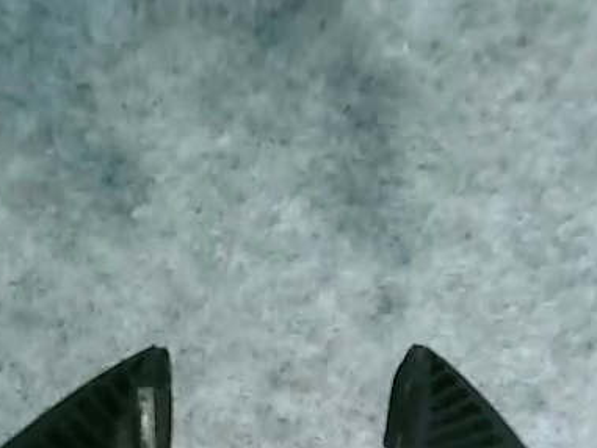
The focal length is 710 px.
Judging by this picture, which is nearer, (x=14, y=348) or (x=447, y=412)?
(x=447, y=412)

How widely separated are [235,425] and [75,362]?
0.127 feet

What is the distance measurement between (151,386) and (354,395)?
0.06m

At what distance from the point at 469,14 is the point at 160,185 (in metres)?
0.06

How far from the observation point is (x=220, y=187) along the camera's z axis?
0.446 feet

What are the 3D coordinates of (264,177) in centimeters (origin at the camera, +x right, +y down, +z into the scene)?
(-0.7, -0.9, 13.6)

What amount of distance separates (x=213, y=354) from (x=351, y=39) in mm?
71

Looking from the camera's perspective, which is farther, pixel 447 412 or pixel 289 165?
pixel 289 165

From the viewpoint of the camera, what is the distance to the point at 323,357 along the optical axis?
15.4 cm

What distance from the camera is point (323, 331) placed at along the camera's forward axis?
5.93 inches

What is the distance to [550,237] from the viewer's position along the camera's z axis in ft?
0.47

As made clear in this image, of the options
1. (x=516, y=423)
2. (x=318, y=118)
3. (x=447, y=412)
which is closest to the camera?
(x=447, y=412)

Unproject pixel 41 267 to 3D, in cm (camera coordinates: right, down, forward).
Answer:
(-5.2, 0.9, 14.1)

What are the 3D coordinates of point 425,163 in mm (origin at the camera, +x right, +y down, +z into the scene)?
(24, -11, 136)

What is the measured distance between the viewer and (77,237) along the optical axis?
0.14 metres

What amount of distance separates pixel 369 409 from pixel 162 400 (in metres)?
0.06

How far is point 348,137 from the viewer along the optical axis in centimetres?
13.3

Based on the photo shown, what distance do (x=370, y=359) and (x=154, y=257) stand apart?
52 mm

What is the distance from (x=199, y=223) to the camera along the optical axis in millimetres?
139

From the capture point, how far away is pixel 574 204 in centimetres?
14.1

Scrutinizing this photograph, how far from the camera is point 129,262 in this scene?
0.465 feet

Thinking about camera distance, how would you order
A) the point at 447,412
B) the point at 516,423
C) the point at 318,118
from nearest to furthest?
1. the point at 447,412
2. the point at 318,118
3. the point at 516,423

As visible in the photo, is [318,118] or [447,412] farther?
[318,118]
